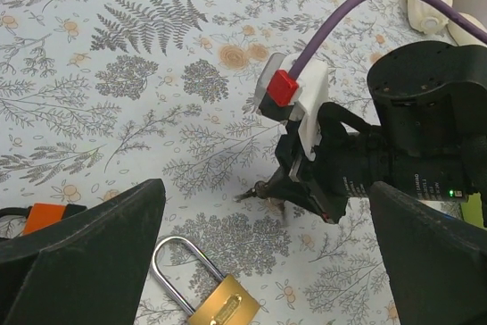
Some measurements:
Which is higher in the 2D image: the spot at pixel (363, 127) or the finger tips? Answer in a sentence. The spot at pixel (363, 127) is higher in the 2D image.
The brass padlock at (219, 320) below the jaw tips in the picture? Yes.
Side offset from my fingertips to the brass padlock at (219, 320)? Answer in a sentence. The arm's lateral step to align the jaws with the brass padlock at (219, 320) is 4.4 centimeters left.
